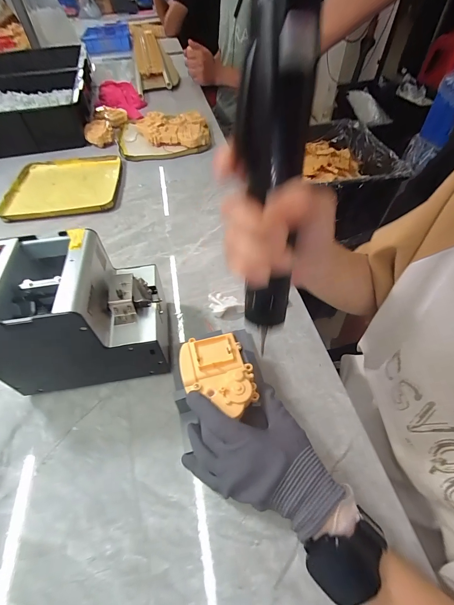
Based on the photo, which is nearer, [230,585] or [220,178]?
[230,585]

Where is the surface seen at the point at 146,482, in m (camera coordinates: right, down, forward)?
(-0.084, 0.187, 0.282)

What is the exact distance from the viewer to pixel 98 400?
0.34 metres

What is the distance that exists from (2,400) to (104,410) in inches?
5.33

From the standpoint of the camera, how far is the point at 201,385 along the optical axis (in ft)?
0.96

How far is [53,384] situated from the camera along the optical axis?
13.26 inches

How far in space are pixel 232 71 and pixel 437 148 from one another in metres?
1.01

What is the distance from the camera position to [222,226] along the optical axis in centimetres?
55.3

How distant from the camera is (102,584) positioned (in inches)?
9.24

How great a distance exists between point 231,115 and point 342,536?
52.95 inches

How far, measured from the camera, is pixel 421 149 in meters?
1.41

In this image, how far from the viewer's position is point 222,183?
2.121ft

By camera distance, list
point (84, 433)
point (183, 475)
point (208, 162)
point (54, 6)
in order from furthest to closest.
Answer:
1. point (54, 6)
2. point (208, 162)
3. point (84, 433)
4. point (183, 475)

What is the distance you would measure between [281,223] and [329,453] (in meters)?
0.26

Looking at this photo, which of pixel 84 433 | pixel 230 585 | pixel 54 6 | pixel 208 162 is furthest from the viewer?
pixel 54 6

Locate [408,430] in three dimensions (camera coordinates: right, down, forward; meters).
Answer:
(0.196, 0.139, 0.304)

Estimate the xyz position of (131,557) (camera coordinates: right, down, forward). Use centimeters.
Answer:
(-8.8, 23.4, 24.6)

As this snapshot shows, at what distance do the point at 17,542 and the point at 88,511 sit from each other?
0.219ft

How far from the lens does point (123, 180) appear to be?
666mm

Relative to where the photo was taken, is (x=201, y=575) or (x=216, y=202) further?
(x=216, y=202)

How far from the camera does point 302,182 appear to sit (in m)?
0.17

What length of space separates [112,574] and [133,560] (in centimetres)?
2.0
